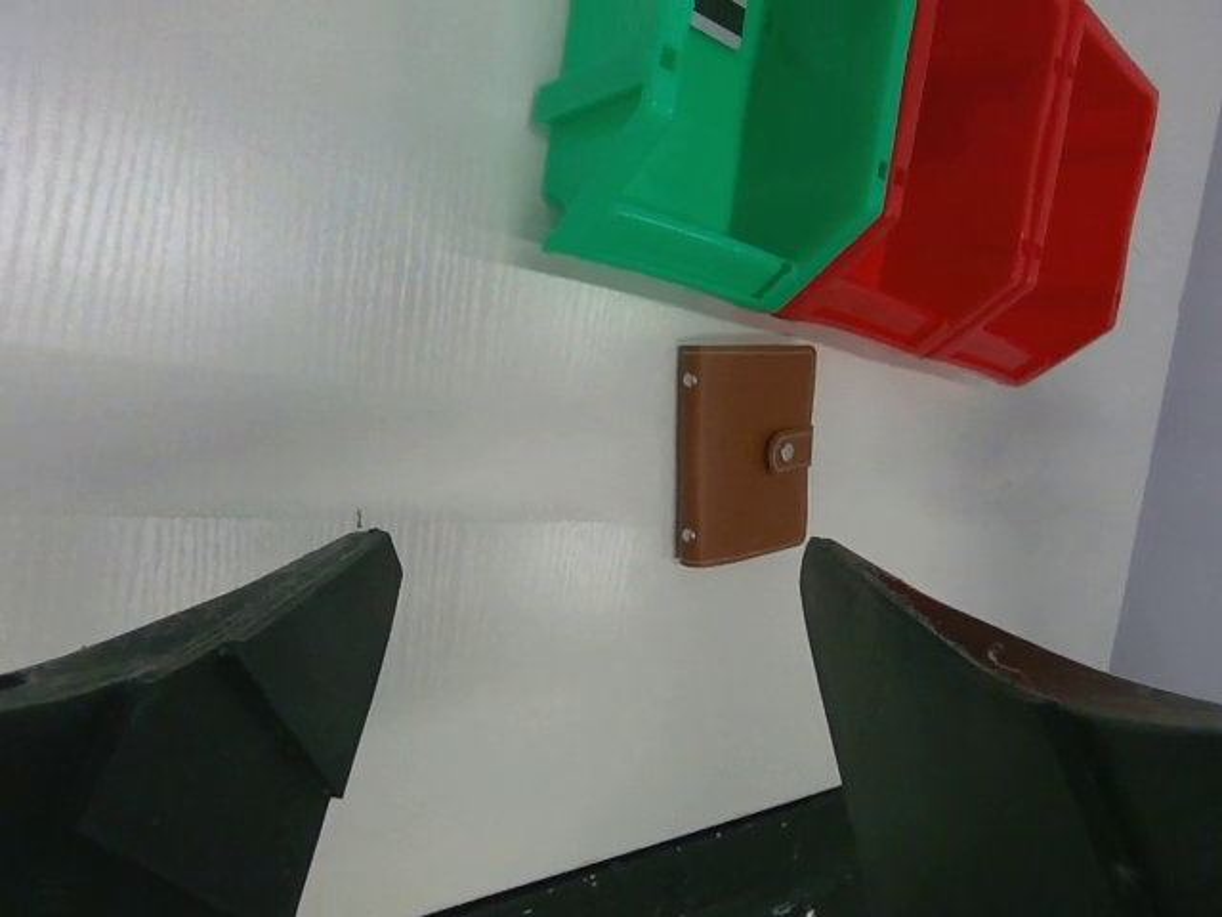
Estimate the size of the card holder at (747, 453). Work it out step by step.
Physical size ≈ 10.3 cm
Edges: (746, 344), (746, 558)
Apparent size = 558 − 344 = 214 px
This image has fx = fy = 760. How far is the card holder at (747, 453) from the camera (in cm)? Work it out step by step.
Depth = focal length × physical size / apparent size = 760 × 10.3 / 214 = 36.6 cm
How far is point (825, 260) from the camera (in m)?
0.31
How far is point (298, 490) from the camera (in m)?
0.26
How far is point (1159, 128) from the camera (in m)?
0.63
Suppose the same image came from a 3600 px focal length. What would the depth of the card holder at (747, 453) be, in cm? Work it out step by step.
Depth = focal length × physical size / apparent size = 3600 × 10.3 / 214 = 173.3 cm
